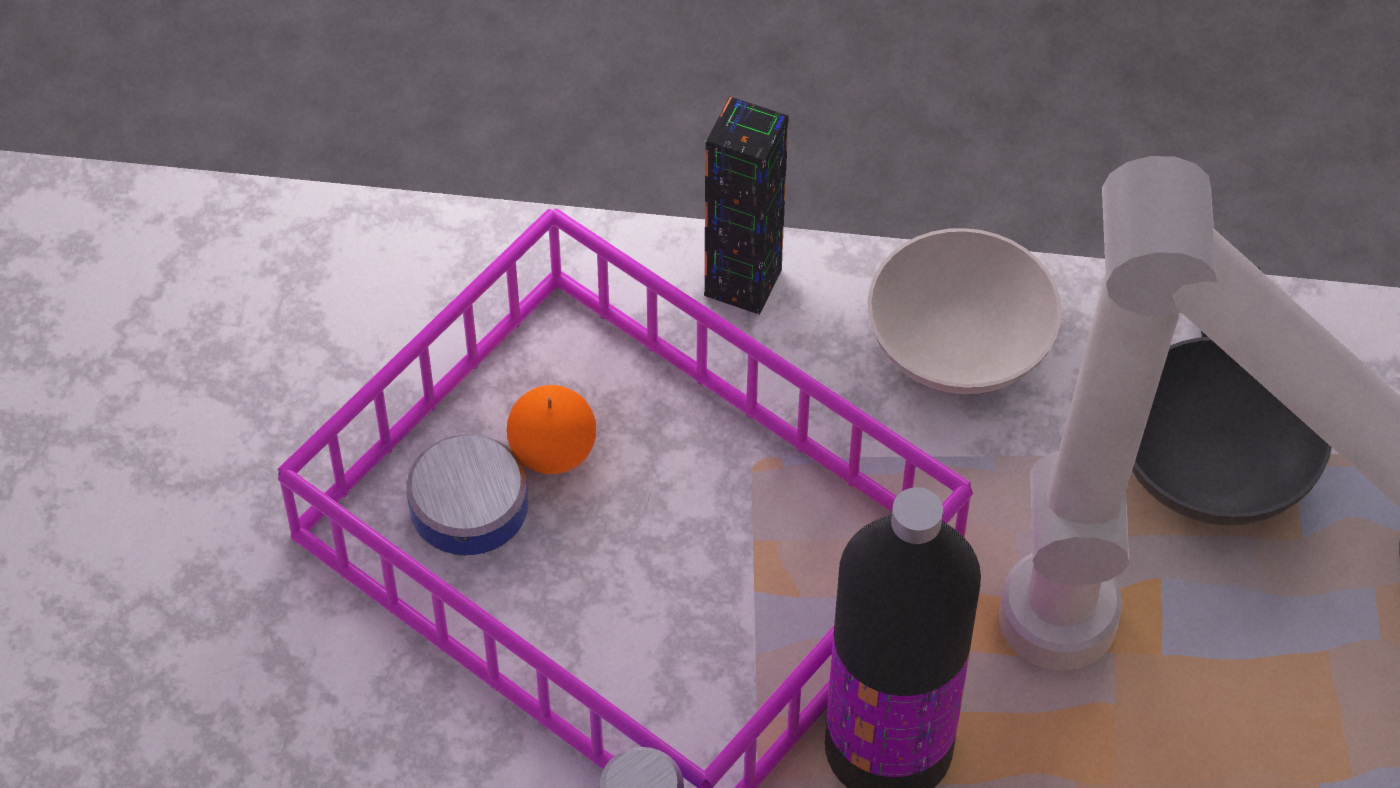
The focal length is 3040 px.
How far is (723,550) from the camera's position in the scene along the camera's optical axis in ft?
7.086

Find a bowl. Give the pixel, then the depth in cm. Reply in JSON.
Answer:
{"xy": [1224, 442], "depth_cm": 220.6}

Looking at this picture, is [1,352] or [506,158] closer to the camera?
[1,352]

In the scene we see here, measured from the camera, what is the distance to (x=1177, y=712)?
6.856 ft

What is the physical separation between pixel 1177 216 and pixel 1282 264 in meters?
1.669

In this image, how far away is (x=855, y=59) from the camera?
3.501 metres

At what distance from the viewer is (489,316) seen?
227.0 centimetres

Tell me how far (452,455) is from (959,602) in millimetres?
458

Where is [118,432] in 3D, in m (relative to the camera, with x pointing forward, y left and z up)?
(2.213, 0.423, -0.028)

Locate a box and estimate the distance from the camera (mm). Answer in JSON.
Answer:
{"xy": [744, 204], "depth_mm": 2165}

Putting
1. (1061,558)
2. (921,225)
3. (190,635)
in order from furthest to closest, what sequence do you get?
1. (921,225)
2. (190,635)
3. (1061,558)

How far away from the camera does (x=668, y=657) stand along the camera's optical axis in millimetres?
2112

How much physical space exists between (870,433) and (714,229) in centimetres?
20.5

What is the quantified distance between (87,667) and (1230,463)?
2.702 feet

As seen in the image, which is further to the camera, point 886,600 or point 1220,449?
point 1220,449

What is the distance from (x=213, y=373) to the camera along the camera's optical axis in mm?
2241

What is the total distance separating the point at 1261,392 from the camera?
2.211 m

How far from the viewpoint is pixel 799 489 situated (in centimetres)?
218.7

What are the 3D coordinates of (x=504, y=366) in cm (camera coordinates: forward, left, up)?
(224.5, 14.4, 2.0)
